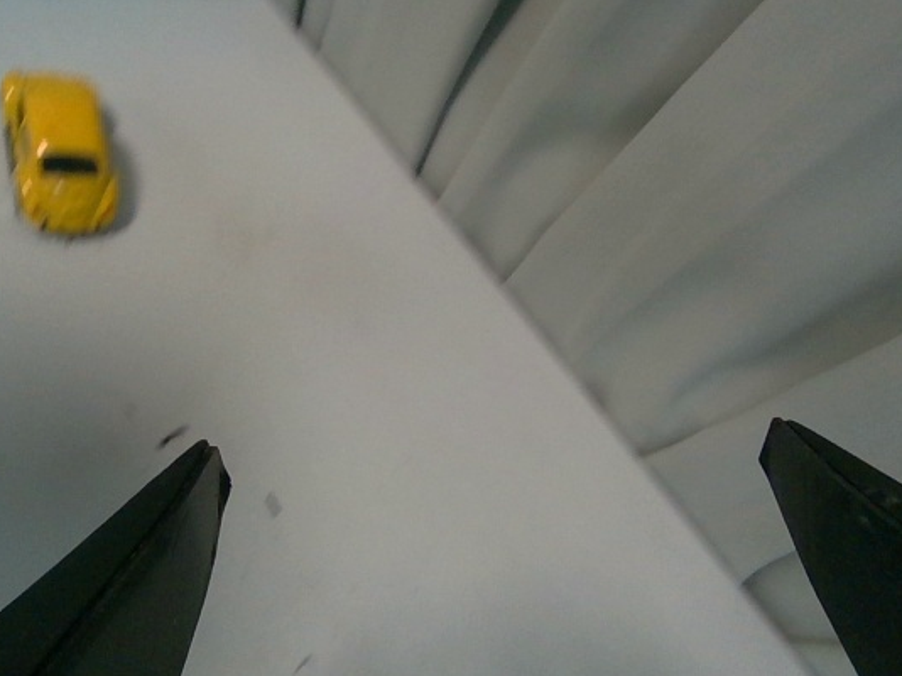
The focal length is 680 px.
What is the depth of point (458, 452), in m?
0.37
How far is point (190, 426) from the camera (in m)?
0.32
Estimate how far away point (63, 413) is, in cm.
29.3
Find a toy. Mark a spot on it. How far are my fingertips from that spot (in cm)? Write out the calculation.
Where the fingertips would meet: at (464, 446), depth ~ 10.0 cm
Toy: at (56, 139), depth ~ 32.8 cm
Ahead = object depth - fingertip depth = 32.8 - 10.0 = 22.8 cm
Right of the fingertips ~ -18.2 cm
Down from the fingertips ~ -9.9 cm
Distance = sqrt(ahead**2 + right**2 + down**2) = sqrt(22.8**2 + (-18.2)**2 + (-9.9)**2) = 30.8 cm
